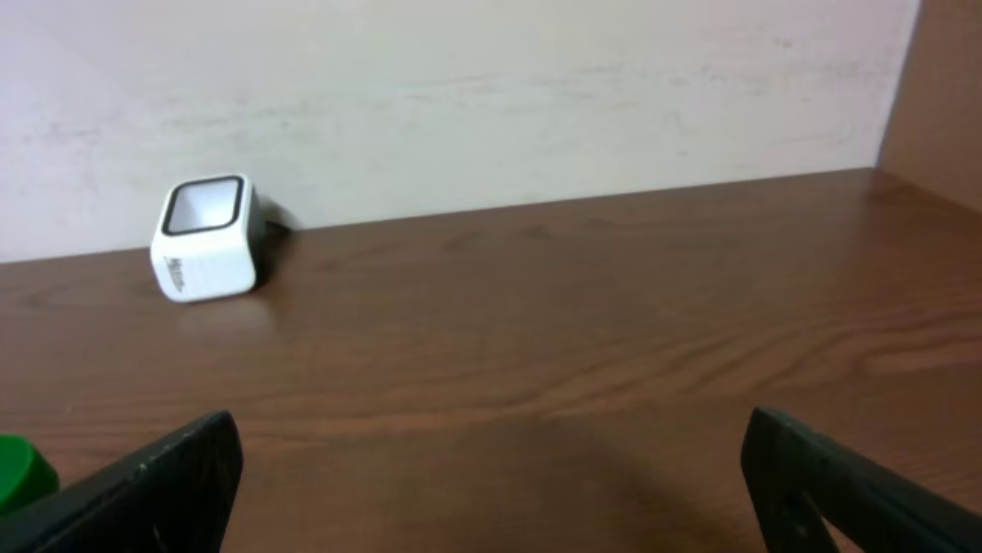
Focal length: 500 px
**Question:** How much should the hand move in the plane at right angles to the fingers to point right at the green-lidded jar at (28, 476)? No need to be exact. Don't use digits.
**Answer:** Two hundred twenty-three millimetres left, then one hundred eighteen millimetres down.

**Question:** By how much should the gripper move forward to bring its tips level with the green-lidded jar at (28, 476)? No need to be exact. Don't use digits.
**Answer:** One hundred four millimetres.

